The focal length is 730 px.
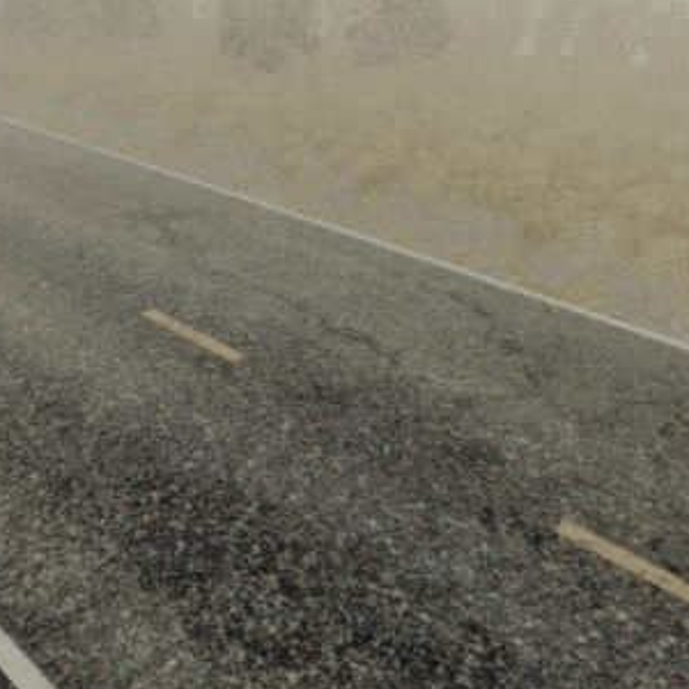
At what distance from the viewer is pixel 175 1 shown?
89.7 feet

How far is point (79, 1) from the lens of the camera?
2414 centimetres

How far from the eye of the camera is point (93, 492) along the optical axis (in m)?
6.73

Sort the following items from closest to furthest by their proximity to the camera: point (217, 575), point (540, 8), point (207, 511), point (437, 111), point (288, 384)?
point (217, 575)
point (207, 511)
point (288, 384)
point (437, 111)
point (540, 8)

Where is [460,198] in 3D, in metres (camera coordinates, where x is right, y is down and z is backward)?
(2.07, -2.53, -13.17)

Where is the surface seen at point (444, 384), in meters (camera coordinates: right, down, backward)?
(1.08, 0.45, -7.85)

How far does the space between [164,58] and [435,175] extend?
40.5 ft

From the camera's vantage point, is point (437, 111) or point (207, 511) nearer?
point (207, 511)

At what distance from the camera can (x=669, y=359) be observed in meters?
8.24

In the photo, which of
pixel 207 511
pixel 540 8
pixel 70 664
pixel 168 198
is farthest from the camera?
pixel 540 8

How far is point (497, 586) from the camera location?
5508 millimetres

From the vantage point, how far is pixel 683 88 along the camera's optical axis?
59.8 feet

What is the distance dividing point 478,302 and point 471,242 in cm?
233

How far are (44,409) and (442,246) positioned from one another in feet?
20.0

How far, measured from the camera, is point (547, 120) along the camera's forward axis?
655 inches

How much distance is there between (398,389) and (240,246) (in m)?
4.41

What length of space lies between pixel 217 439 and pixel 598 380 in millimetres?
4100

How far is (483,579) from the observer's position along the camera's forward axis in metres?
5.57

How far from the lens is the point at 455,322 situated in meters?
9.05

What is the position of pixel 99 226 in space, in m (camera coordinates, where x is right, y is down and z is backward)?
(-3.83, -1.81, -11.96)

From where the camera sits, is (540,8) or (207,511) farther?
(540,8)

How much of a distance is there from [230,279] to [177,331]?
1477 millimetres

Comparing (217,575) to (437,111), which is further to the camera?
(437,111)
